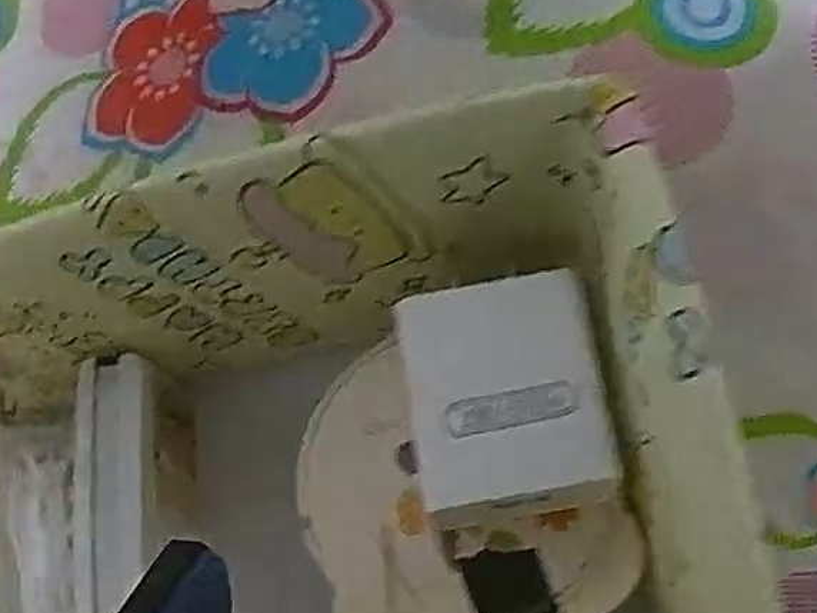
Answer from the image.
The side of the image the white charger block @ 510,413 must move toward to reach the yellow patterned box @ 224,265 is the left.
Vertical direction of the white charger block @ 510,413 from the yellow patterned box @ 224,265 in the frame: down
